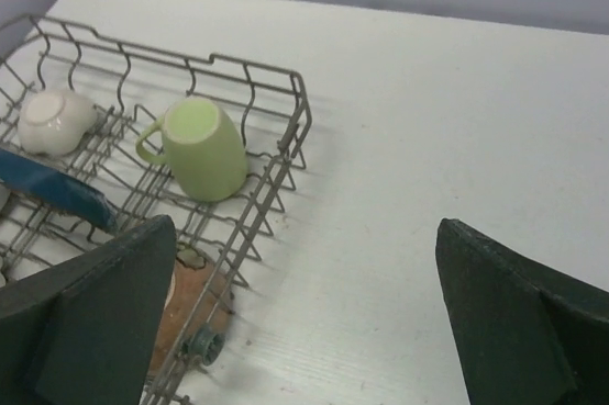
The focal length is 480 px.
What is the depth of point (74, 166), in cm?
58.8
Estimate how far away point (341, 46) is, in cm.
64.2
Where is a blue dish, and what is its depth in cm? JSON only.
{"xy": [28, 177], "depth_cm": 40.6}
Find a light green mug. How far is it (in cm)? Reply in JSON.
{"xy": [202, 155], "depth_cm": 45.2}
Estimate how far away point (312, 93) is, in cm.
60.3
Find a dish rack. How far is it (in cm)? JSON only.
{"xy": [134, 76], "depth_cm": 66.5}
